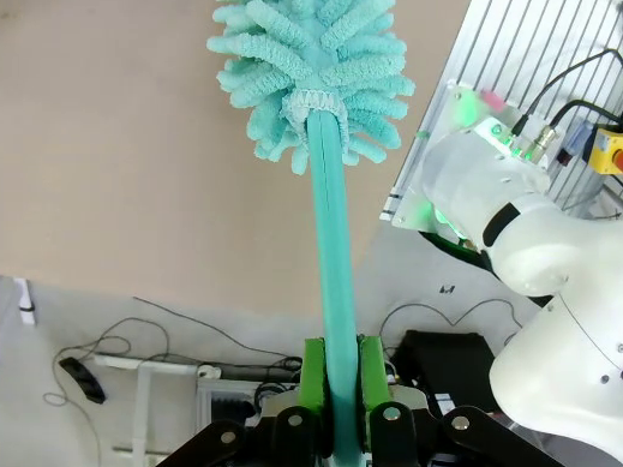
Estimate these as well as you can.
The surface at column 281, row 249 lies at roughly 50.7 cm from the camera.
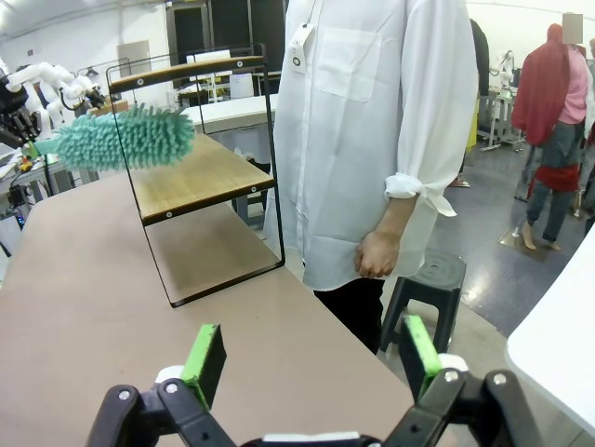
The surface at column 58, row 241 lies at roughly 69.9 cm from the camera.
